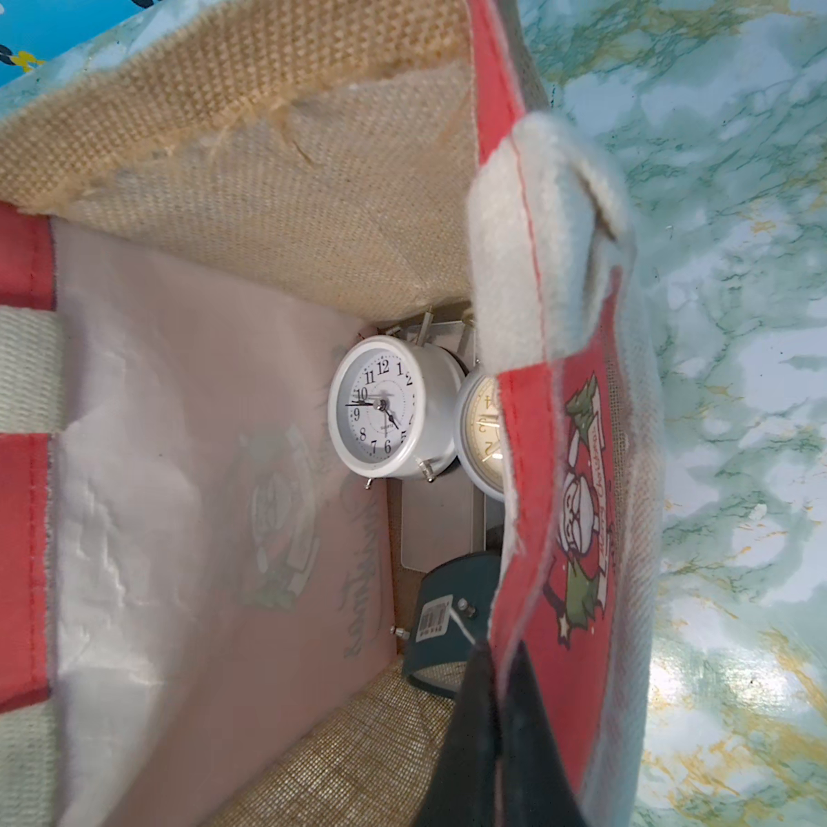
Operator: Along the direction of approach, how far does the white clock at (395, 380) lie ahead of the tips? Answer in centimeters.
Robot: about 19.5 cm
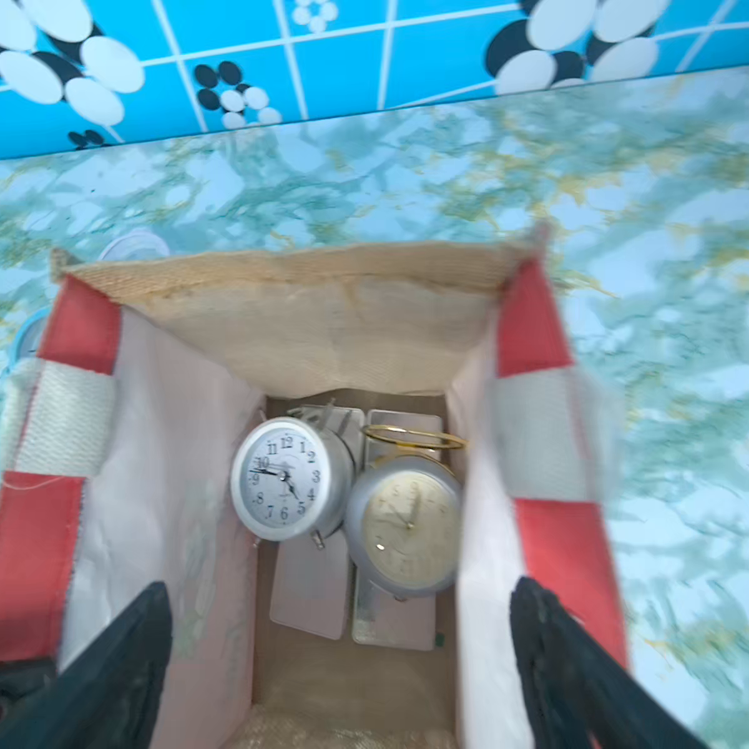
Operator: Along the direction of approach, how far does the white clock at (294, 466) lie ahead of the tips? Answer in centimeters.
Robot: about 18.8 cm
